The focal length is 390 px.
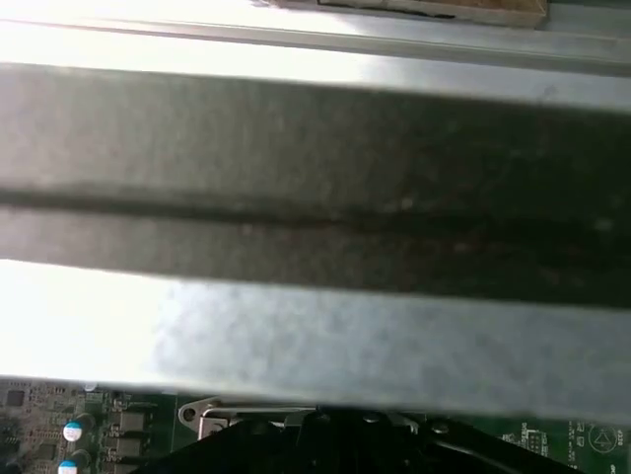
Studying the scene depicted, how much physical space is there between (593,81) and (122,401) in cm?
28.1

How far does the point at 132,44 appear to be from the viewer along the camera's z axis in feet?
0.68

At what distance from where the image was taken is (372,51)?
20.7 cm

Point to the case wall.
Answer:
[315, 178]

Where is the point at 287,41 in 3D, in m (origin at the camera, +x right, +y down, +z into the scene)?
(-0.014, -0.106, 0.207)

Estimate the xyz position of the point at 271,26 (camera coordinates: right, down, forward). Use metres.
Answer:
(-0.022, -0.114, 0.207)

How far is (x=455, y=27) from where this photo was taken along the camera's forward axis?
0.683 feet

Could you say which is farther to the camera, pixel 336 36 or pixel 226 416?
pixel 336 36

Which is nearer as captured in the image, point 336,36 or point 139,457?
point 139,457

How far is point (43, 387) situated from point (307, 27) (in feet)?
0.70

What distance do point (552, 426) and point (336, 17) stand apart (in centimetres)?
22.3

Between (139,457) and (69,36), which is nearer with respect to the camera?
(139,457)

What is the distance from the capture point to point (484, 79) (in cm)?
20.7

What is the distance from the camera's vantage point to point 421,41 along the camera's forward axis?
20.7cm

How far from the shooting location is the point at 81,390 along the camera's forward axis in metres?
0.17

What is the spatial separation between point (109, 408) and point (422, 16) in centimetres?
24.5

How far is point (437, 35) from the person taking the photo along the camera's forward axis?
20.8 centimetres

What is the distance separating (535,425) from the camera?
0.17 m
